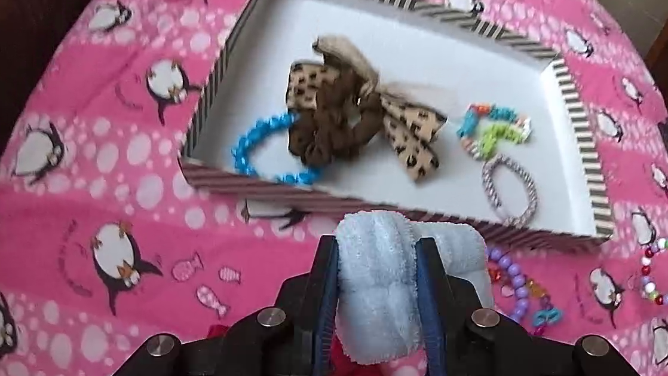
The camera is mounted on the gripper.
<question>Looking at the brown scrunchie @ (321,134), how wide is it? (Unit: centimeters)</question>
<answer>4.3 centimeters.</answer>
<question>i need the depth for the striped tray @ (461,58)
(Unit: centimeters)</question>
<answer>35.7 centimeters.</answer>
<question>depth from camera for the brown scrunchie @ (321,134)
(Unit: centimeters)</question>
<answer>23.5 centimeters.</answer>
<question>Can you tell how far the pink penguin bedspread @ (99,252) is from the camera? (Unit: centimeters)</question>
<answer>17.6 centimeters.</answer>
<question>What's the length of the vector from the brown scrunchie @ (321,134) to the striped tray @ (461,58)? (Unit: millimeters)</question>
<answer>194 millimeters.</answer>
